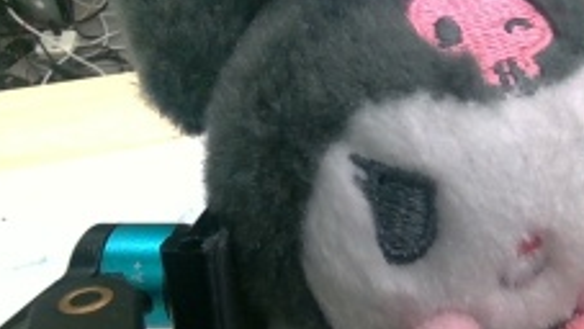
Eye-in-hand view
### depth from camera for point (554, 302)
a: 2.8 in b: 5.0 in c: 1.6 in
a

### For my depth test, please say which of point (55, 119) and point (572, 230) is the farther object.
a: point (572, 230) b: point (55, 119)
b

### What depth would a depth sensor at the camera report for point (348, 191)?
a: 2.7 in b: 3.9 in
a

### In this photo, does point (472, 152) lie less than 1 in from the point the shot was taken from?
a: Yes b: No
b

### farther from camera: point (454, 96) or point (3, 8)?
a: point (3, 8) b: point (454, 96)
a

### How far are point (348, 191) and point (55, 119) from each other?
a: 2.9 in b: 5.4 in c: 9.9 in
c

